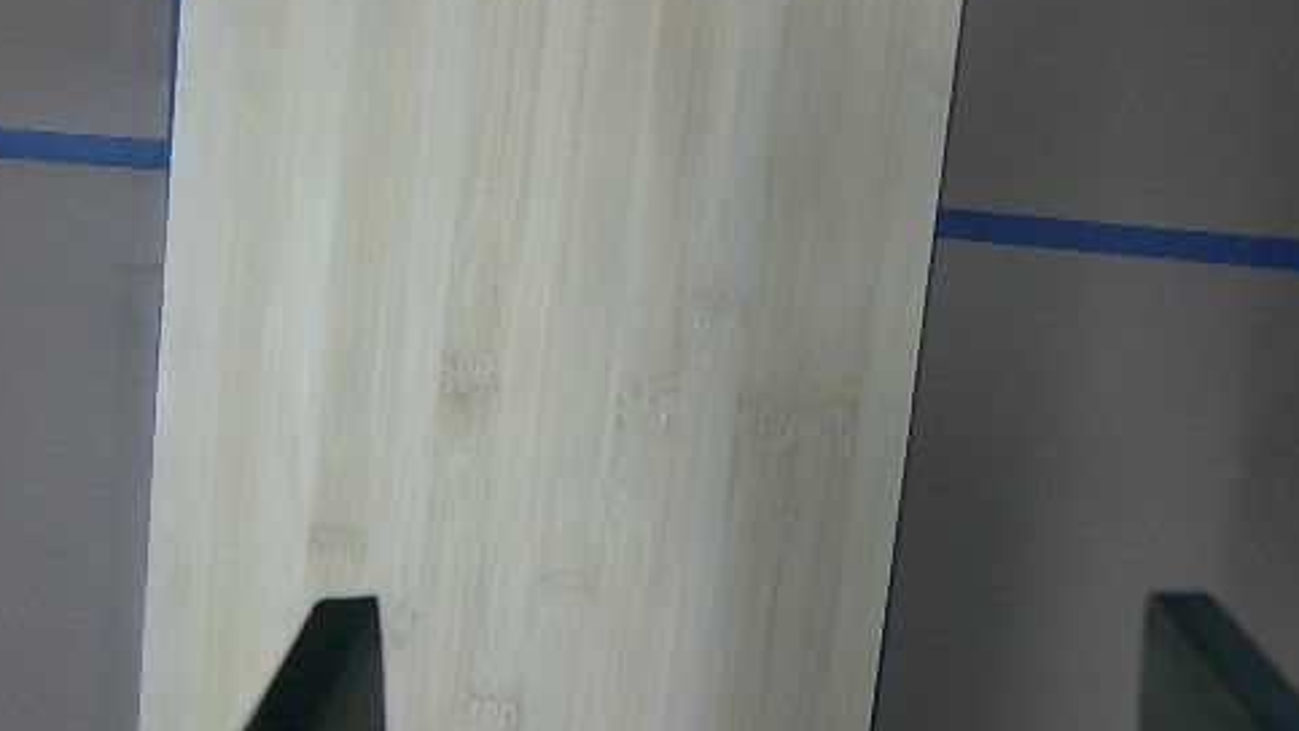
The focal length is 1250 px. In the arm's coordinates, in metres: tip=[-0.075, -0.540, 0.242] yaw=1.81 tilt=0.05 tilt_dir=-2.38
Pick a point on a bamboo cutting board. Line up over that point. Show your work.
Bamboo cutting board: pixel (571, 342)
Where the gripper would land: (719, 310)
Offset right in the picture: about -0.048 m
Offset up in the picture: about -0.010 m
Picture right, in the arm's axes = (cos(yaw), sin(yaw)) = (cos(1.81), sin(1.81)) = (-0.237, 0.972)
Picture up, in the arm's axes = (-sin(yaw), cos(yaw)) = (-0.972, -0.237)
Move = offset right * picture right + offset up * picture up = -0.048 * (-0.237, 0.972) + (-0.010) * (-0.972, -0.237) = (0.021, -0.044) m
Goal = tip + move = (-0.075, -0.540) + (0.021, -0.044) = (-0.054, -0.584) m
Length of the move = sqrt(0.021^2 + (-0.044)^2) = 0.049 m
Lined up before the move (within 0.02 m)? 0.049 >= 0.02, so no
